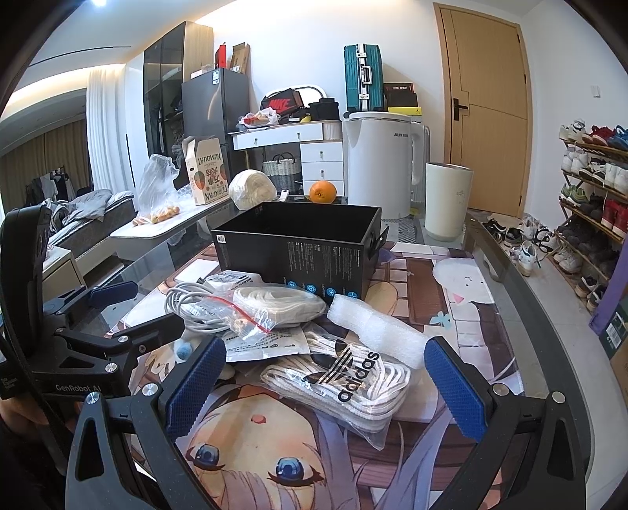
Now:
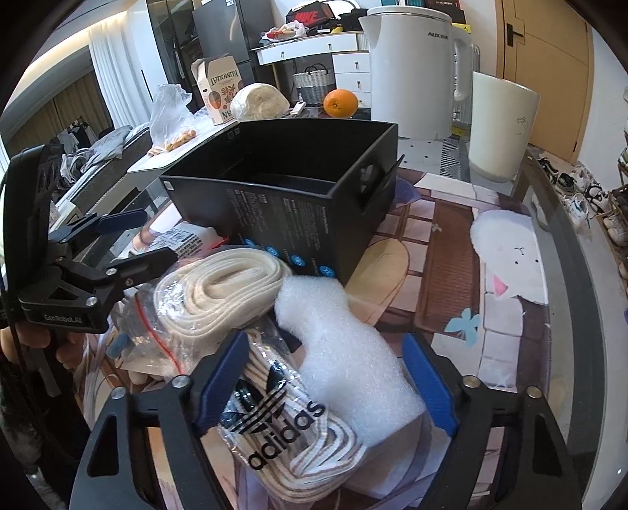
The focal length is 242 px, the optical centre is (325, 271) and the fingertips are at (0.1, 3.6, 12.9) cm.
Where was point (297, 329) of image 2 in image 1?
[348, 320]
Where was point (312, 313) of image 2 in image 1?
[358, 309]
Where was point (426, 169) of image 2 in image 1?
[395, 240]
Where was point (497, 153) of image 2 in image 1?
[445, 220]
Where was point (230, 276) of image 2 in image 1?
[290, 297]
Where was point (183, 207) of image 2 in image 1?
[228, 258]
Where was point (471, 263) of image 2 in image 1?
[436, 289]
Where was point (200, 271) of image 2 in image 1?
[264, 291]
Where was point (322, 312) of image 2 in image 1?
[363, 307]
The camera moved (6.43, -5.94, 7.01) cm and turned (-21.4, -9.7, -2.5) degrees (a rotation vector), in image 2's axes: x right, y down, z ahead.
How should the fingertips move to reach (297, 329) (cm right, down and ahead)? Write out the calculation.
Same point in image 1: (348, 320)
Lens distortion: small
Corrected for the turn = (348, 320) rotated by (21.4, 9.7, 2.5) degrees = (390, 230)
Parallax in y = 230 - 329 = -99 px
Pixels from centre = 230 - 271 = -41 px
Depth = (focal length * move down - pixels from centre * move ahead) / parallax = (242 * (-5.94) - (-41) * 7.01) / (-99) = (-1437.48 - (-287.41)) / (-99) = -1150.07 / (-99) = 11.6 cm
Right of the camera = (x - centre x) * depth / focal length = (297 - 325) * 11.6 / 242 = -1.3 cm
Down from the camera = (y - centre y) * depth / focal length = (329 - 271) * 11.6 / 242 = 2.8 cm
Offset = (right, down, depth) - fingertips = (-1.3, 2.8, 11.6) - (0.1, 3.6, 12.9) = (-1.4, -0.8, -1.3) cm
Between the fingers? maybe
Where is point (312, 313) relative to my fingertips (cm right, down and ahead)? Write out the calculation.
Same point in image 1: (358, 309)
Lens distortion: small
Corrected for the turn = (358, 309) rotated by (21.4, 9.7, 2.5) degrees = (402, 219)
Parallax in y = 219 - 313 = -94 px
Pixels from centre = 219 - 271 = -52 px
Depth = (focal length * move down - pixels from centre * move ahead) / parallax = (242 * (-5.94) - (-52) * 7.01) / (-94) = (-1437.48 - (-364.52)) / (-94) = -1072.96 / (-94) = 11.4 cm
Right of the camera = (x - centre x) * depth / focal length = (312 - 325) * 11.4 / 242 = -0.6 cm
Down from the camera = (y - centre y) * depth / focal length = (313 - 271) * 11.4 / 242 = 2.0 cm
Offset = (right, down, depth) - fingertips = (-0.6, 2.0, 11.4) - (0.1, 3.6, 12.9) = (-0.7, -1.6, -1.5) cm
Between the fingers? no
